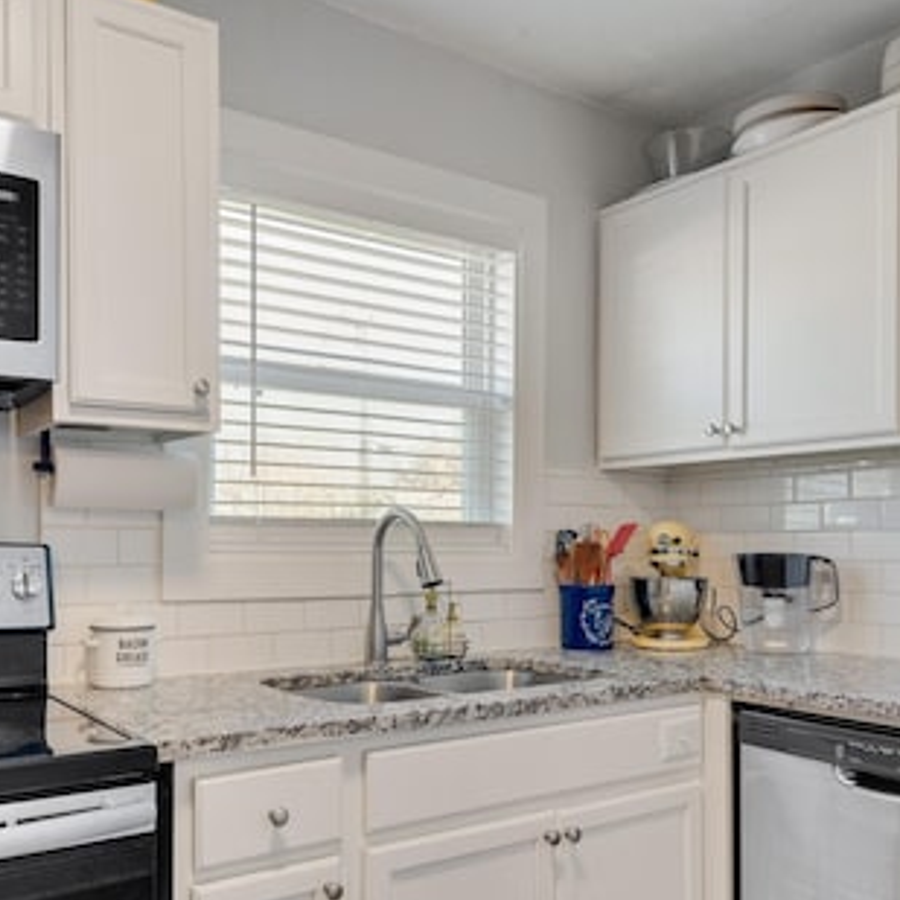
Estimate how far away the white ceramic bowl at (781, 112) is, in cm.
239.4
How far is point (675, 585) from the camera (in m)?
2.691
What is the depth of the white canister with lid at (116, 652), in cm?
189.0
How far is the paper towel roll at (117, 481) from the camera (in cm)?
191.6
